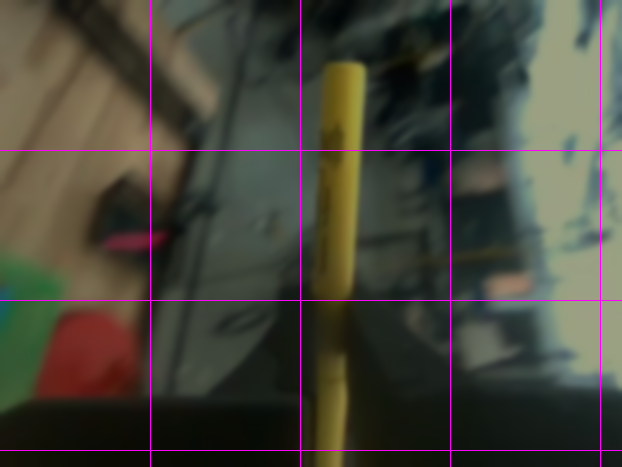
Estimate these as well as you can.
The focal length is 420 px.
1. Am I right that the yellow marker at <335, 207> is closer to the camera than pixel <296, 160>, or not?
Yes
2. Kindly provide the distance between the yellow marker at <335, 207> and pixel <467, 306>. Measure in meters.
About 3.08 metres
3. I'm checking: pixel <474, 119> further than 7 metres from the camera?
No
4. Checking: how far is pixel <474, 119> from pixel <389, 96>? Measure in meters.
About 1.11 metres
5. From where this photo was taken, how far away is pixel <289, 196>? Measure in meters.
About 3.34 metres
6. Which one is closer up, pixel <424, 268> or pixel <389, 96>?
Pixel <424, 268>
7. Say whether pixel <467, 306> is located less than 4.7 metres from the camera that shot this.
Yes
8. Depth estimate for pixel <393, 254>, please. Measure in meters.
About 3.54 metres
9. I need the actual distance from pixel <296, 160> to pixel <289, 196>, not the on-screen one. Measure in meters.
About 0.40 metres
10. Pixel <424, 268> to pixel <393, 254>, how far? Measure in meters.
About 0.38 metres
